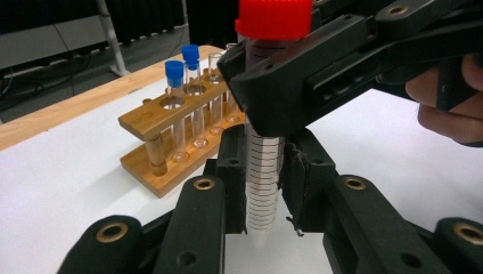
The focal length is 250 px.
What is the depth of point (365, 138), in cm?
32.9
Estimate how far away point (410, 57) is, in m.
0.07
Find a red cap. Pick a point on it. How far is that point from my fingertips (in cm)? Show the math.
Where the fingertips would meet: at (264, 151), depth ≈ 11.2 cm
Red cap: at (273, 19), depth ≈ 7.2 cm
Ahead = object depth - fingertip depth = 7.2 - 11.2 = -4.0 cm
Right of the fingertips ≈ -0.1 cm
Down from the fingertips ≈ -4.1 cm
Straight-line distance = sqrt(ahead^2 + right^2 + down^2) = sqrt((-4.0)^2 + (-0.1)^2 + (-4.1)^2) = 5.7 cm
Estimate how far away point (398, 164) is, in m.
0.29
